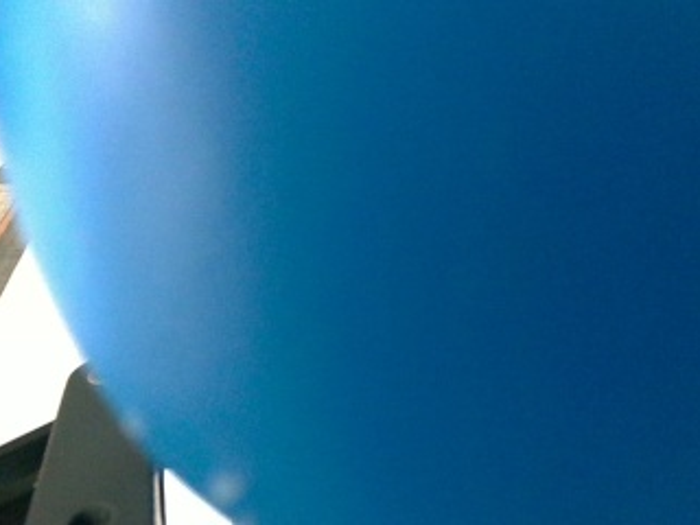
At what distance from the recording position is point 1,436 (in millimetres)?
898

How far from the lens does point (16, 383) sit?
0.984 m

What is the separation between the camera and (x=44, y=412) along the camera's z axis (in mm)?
935

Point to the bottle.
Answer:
(410, 239)

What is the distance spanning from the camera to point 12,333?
1078 mm
